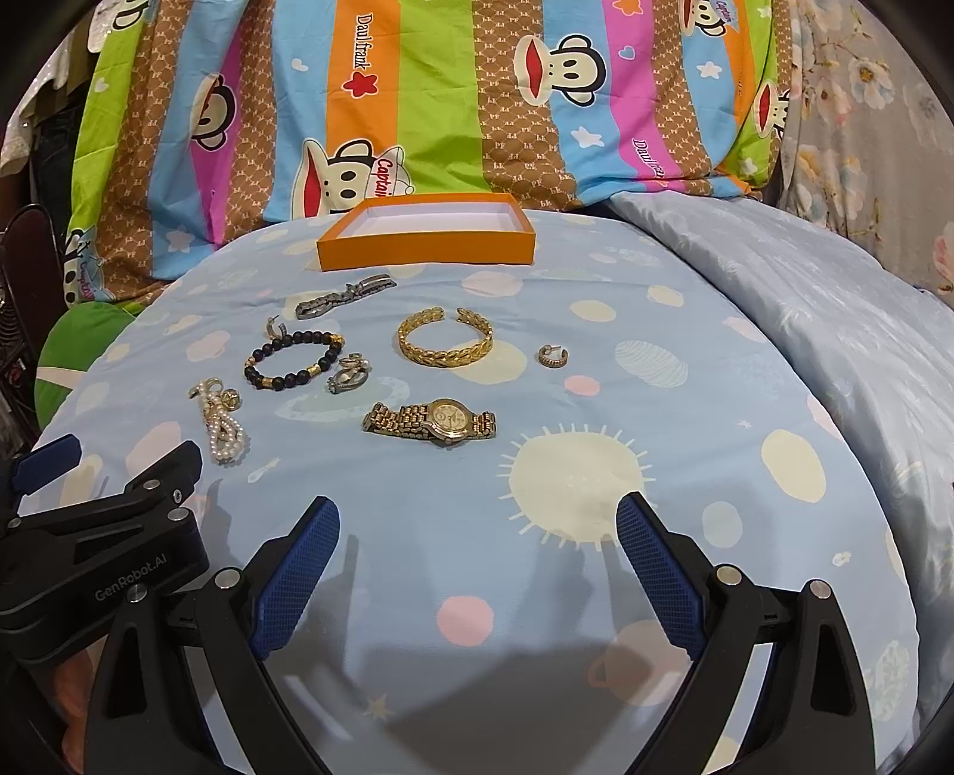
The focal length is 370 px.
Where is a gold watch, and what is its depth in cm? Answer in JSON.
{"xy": [431, 422], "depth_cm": 16.7}
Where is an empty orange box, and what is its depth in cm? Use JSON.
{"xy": [427, 233], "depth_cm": 30.5}
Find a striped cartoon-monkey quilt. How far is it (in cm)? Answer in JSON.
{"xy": [477, 90], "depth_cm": 49.8}
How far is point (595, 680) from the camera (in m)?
0.093
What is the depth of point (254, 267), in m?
0.350
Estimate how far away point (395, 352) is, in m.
0.222
